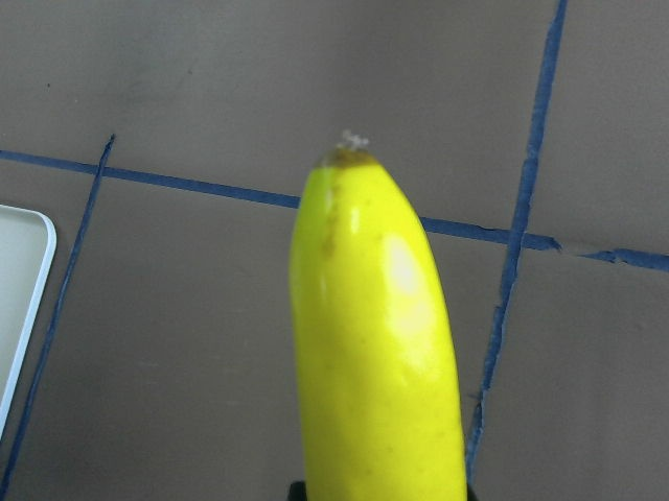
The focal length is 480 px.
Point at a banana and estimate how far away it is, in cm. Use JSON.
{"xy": [379, 396], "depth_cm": 10.4}
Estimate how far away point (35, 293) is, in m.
0.48
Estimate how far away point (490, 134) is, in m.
0.35
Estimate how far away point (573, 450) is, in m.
0.30
